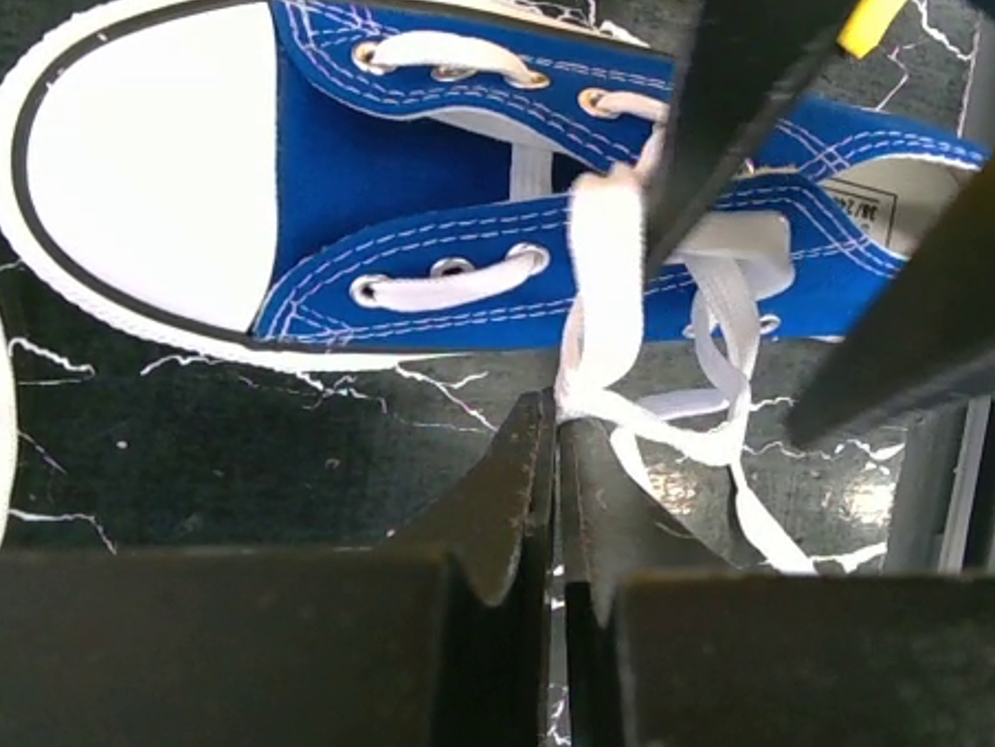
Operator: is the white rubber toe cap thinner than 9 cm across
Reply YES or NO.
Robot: YES
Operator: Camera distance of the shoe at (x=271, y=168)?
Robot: About 17.1 cm from the camera.
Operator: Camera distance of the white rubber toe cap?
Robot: Estimated at 16.6 cm.
